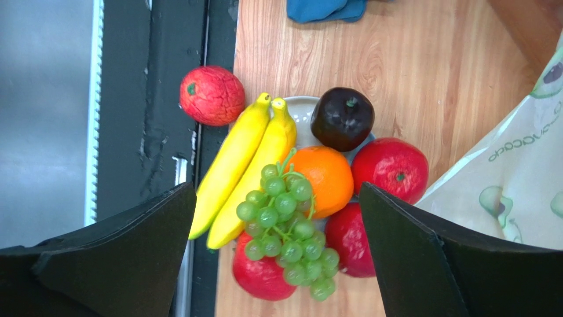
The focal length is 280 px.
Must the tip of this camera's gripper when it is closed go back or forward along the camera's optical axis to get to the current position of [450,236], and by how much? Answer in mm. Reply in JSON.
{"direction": "back", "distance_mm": 71}

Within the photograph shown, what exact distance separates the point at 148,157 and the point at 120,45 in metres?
0.14

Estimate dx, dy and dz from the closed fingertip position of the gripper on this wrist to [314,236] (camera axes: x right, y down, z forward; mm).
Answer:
(34, 55, 113)

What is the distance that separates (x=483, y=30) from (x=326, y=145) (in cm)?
24.2

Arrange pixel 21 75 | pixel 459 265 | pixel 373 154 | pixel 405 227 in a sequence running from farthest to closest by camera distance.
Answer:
pixel 21 75, pixel 373 154, pixel 405 227, pixel 459 265

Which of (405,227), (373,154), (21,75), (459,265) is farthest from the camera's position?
(21,75)

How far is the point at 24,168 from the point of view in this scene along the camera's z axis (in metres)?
0.34

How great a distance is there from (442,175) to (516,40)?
0.592ft

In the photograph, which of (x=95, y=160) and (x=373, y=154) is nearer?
(x=373, y=154)

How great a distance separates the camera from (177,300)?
0.35m

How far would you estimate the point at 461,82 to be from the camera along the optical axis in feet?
1.11

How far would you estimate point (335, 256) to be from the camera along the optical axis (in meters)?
0.27

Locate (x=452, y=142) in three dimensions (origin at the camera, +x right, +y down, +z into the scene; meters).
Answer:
(0.214, -0.018, 0.345)

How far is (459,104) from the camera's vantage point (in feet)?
1.12

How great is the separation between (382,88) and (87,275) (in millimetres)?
340

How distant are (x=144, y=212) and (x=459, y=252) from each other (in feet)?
0.33

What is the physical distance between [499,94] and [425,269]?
1.180 feet

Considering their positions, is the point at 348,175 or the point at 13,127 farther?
the point at 13,127

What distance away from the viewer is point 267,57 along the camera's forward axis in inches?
13.28

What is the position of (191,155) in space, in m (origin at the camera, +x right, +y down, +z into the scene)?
(-0.105, -0.002, 0.345)

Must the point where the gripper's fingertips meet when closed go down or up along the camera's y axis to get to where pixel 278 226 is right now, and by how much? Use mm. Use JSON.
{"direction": "down", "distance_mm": 45}

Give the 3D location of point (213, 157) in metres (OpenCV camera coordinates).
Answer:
(-0.079, 0.000, 0.347)

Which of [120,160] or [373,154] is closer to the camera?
[373,154]

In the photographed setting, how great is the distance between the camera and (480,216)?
0.35 meters

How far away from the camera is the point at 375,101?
13.43 inches

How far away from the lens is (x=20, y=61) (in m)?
0.33

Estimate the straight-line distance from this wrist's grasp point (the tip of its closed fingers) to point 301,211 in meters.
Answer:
0.12
